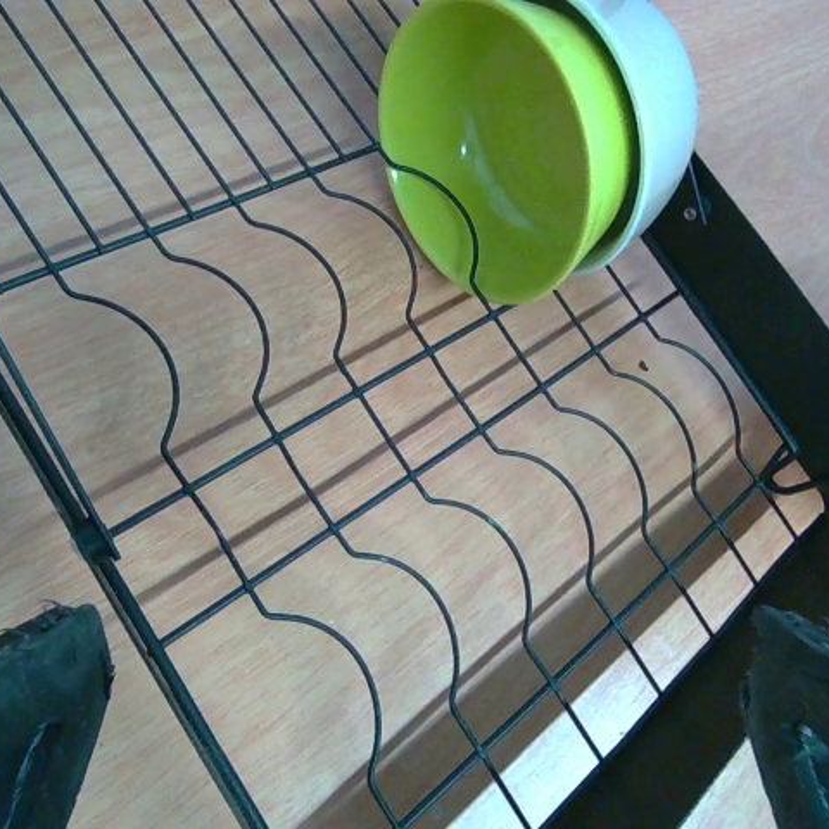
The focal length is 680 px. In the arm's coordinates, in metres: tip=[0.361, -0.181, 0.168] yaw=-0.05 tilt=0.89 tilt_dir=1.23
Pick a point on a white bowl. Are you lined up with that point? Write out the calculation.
White bowl: pixel (639, 35)
Going straight down, the gripper lands at: (266, 667)
Offset right in the image ≈ 0.086 m
Offset up in the image ≈ 0.198 m
Image right, in the arm's axes = (cos(yaw), sin(yaw)) = (cos(-0.05), sin(-0.05)) = (0.999, -0.050)
Image up, in the arm's axes = (-sin(yaw), cos(yaw)) = (0.050, 0.999)
Move = offset right * image right + offset up * image up = 0.086 * (0.999, -0.050) + 0.198 * (0.050, 0.999) = (0.096, 0.194) m
New position = tip + move = (0.361, -0.181) + (0.096, 0.194) = (0.457, 0.013) m
Length of the move = sqrt(0.096^2 + 0.194^2) = 0.216 m
Lined up (within 0.02 m)? 0.216 >= 0.02, so no
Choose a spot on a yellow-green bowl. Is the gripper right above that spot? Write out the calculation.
Yellow-green bowl: pixel (505, 104)
Going straight down, the gripper lands at: (266, 667)
Offset right in the image ≈ 0.066 m
Offset up in the image ≈ 0.219 m
Image right, in the arm's axes = (cos(yaw), sin(yaw)) = (cos(-0.05), sin(-0.05)) = (0.999, -0.050)
Image up, in the arm's axes = (-sin(yaw), cos(yaw)) = (0.050, 0.999)
Move = offset right * image right + offset up * image up = 0.066 * (0.999, -0.050) + 0.219 * (0.050, 0.999) = (0.077, 0.215) m
New position = tip + move = (0.361, -0.181) + (0.077, 0.215) = (0.438, 0.034) m
Length of the move = sqrt(0.077^2 + 0.215^2) = 0.228 m
Lined up (within 0.02 m)? 0.228 >= 0.02, so no
